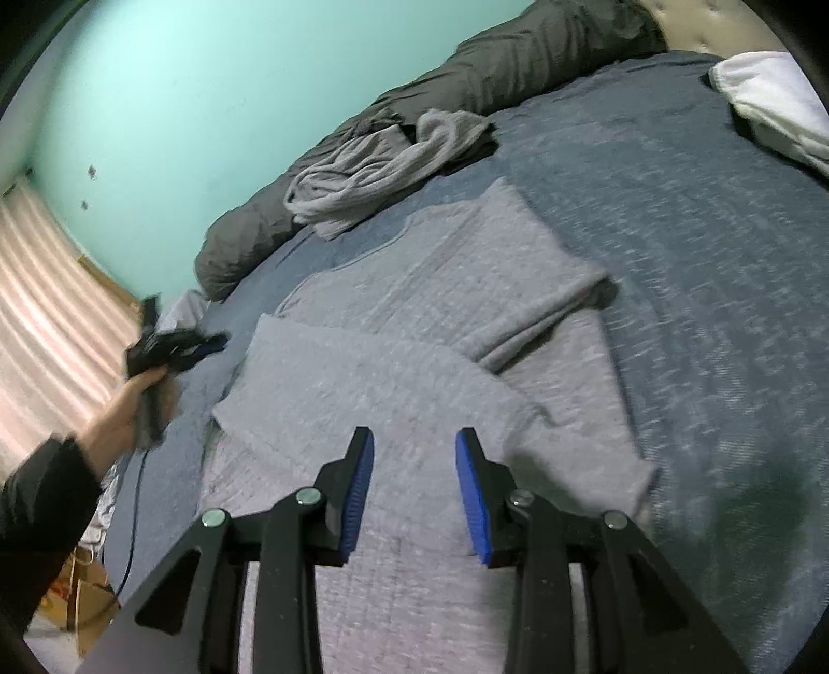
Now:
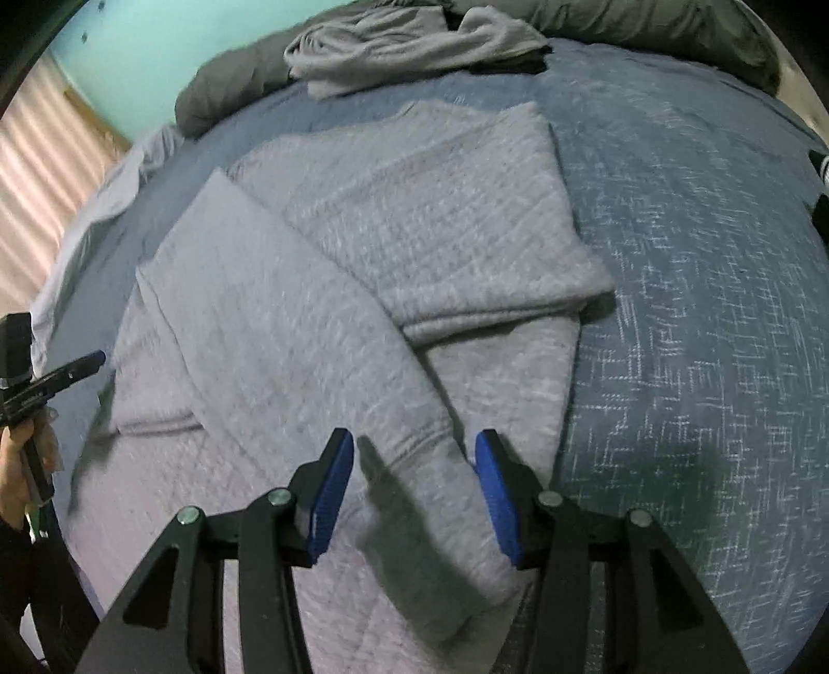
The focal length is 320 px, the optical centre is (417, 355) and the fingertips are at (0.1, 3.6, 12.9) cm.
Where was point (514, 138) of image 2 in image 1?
[501, 210]
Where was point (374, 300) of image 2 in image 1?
[450, 349]
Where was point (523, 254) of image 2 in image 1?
[539, 282]
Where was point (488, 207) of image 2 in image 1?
[504, 265]
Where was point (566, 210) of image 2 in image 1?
[554, 239]
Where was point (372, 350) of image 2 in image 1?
[461, 378]
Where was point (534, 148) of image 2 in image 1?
[516, 209]
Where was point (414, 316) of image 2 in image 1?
[482, 349]
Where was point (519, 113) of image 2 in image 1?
[495, 190]
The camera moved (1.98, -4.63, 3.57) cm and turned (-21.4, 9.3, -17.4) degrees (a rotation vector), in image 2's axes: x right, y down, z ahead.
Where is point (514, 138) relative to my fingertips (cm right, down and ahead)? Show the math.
In image 1: (501, 210)
Lens distortion: too large to triangulate
Depth ≈ 17.6 cm
Right of the camera ≈ 6.7 cm
Down from the camera ≈ -15.0 cm
From the fingertips = (right, down, depth) − fingertips = (6.7, -15.0, 17.6) − (0.1, 3.6, 12.9) = (6.6, -18.6, 4.7) cm
Would the fingertips close on that exact spot? no
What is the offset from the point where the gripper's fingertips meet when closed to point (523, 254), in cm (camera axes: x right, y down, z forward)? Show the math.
In image 1: (539, 282)
Lens distortion: small
Without the rotation = (539, 282) rotated by (21.4, -9.3, 17.4) degrees = (532, 187)
Parallax in y = 187 − 254 = -67 px
Pixels from centre = 187 − 355 = -168 px
Depth = (focal length × move down − pixels from centre × move ahead) ÷ parallax = (320 × (-4.63) − (-168) × 3.57) ÷ (-67) = (-1481.6 − (-599.76)) ÷ (-67) = -881.84 ÷ (-67) = 13.2 cm
Right of the camera ≈ 4.7 cm
Down from the camera ≈ -4.5 cm
From the fingertips = (right, down, depth) − fingertips = (4.7, -4.5, 13.2) − (0.1, 3.6, 12.9) = (4.6, -8.1, 0.3) cm
Would the fingertips close on that exact spot? no
